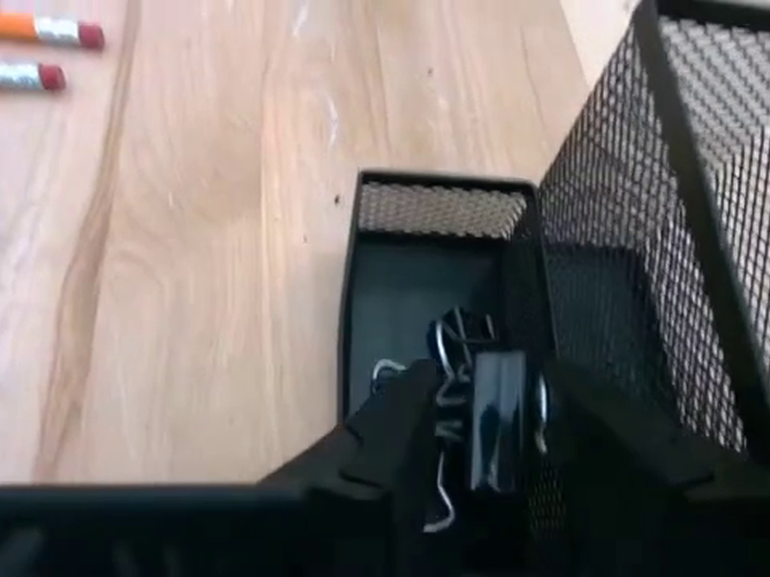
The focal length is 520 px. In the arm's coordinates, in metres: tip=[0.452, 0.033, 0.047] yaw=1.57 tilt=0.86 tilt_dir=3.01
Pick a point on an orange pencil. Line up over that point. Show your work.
Orange pencil: pixel (36, 29)
Where the gripper would land: (447, 433)
Error right in the picture ≈ -0.151 m
Error up in the picture ≈ 0.134 m
Picture right, in the arm's axes = (cos(yaw), sin(yaw)) = (cos(1.57), sin(1.57)) = (0.001, 1.000)
Picture up, in the arm's axes = (-sin(yaw), cos(yaw)) = (-1.000, 0.001)
Move = error right × picture right + error up × picture up = -0.151 × (0.001, 1.000) + 0.134 × (-1.000, 0.001) = (-0.134, -0.151) m
Goal = tip + move = (0.452, 0.033) + (-0.134, -0.151) = (0.318, -0.118) m
Distance to move = √((-0.134)² + (-0.151)²) = 0.202 m
Lined up already (within 0.02 m)? 0.202 ≥ 0.02, so no
